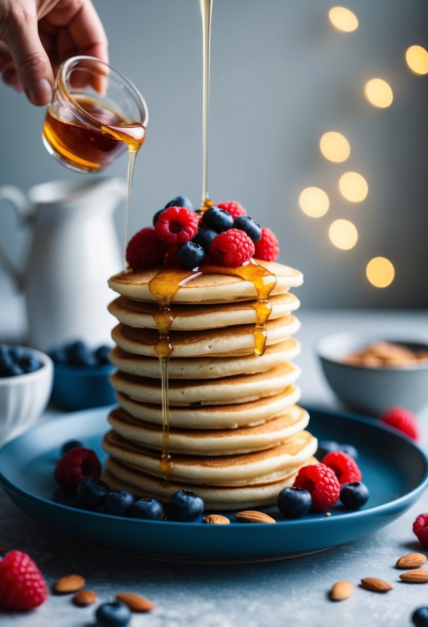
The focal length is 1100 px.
- true length of the raspberry @ x=319, y=485 (centimeters): 2.5
- farther object (the bowl of blueberries @ x=81, y=376 | the golden pancake @ x=217, y=464): bowl of blueberries
- the top pancake @ x=201, y=283 longest dimension (centimeters): 9.7
- bigger object the golden pancake @ x=217, y=464 | the almond @ x=253, y=516: golden pancake
